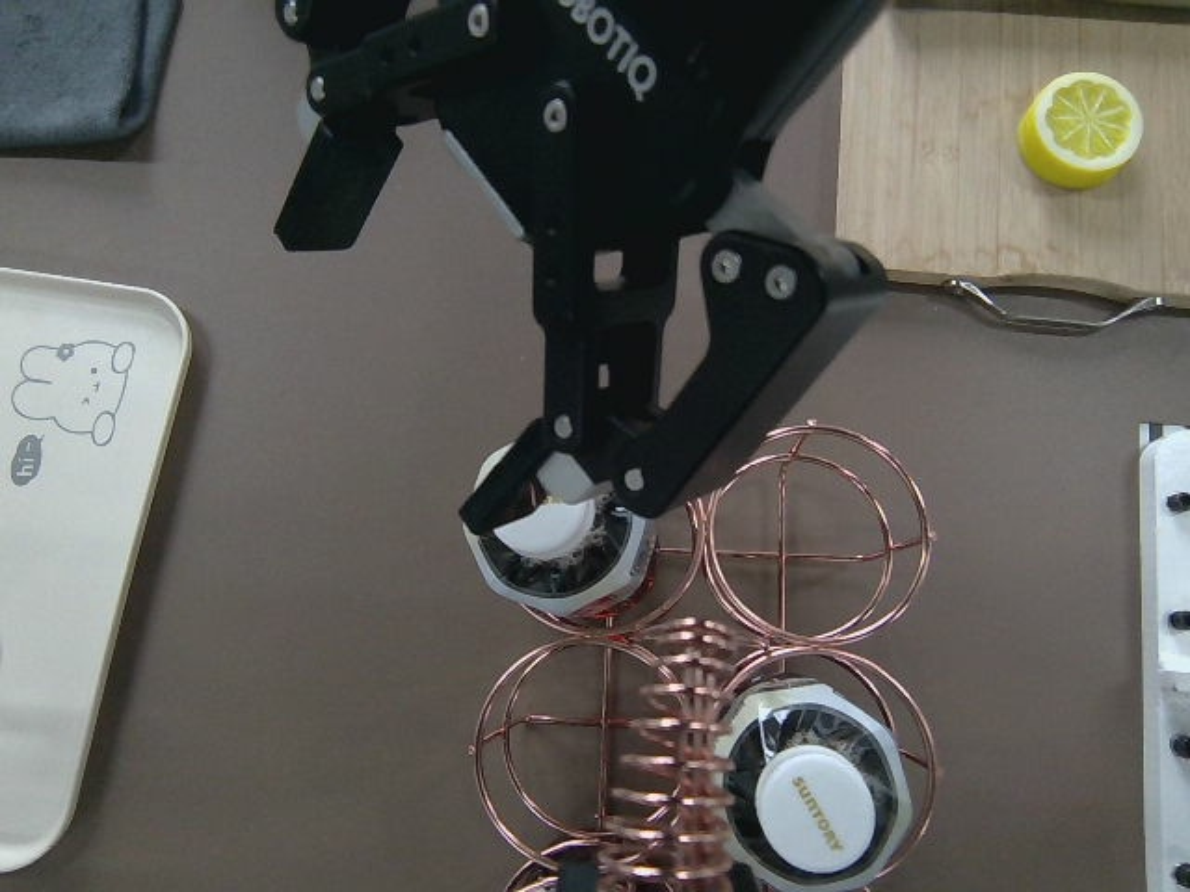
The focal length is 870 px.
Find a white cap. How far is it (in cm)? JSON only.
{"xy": [815, 809], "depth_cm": 30.4}
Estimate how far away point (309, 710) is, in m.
0.44
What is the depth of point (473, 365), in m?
0.48
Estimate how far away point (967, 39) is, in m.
0.51
